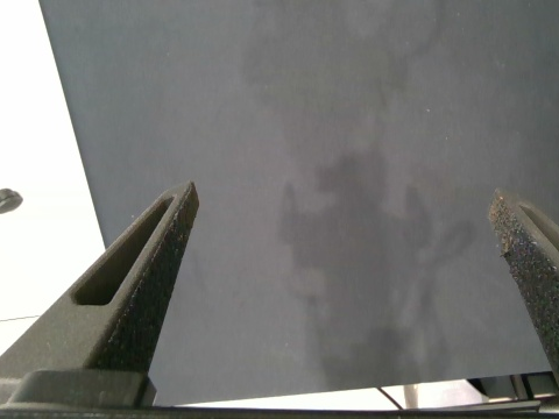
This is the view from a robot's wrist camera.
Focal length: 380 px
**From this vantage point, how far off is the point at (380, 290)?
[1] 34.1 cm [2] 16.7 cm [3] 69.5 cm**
1

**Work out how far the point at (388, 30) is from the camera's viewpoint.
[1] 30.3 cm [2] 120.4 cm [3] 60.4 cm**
1

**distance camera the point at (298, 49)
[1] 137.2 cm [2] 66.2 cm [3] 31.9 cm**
3

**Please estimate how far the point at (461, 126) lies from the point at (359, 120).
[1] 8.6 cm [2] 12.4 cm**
1

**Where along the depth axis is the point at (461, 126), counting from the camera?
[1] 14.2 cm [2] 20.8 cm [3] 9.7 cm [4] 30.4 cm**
4

